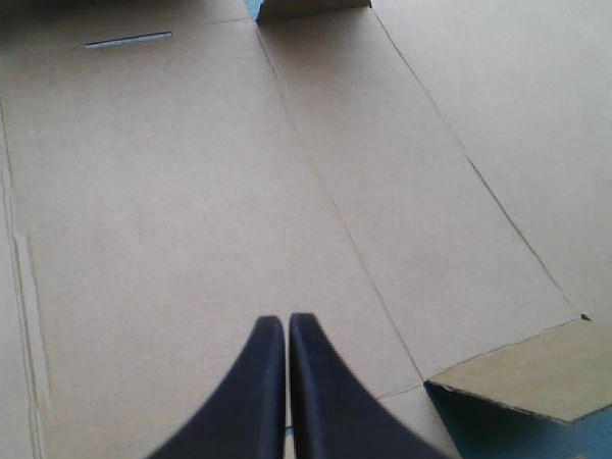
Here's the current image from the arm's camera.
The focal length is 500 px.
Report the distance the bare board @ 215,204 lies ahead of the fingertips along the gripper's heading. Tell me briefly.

Something like 18.5 cm.

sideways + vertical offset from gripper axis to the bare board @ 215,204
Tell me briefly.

You'd move 4.0 cm left and 2.7 cm down.

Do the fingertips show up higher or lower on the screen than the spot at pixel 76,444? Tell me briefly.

The fingertips are higher in the picture.

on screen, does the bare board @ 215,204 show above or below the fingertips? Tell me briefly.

In the image, the bare board @ 215,204 is above the fingertips.

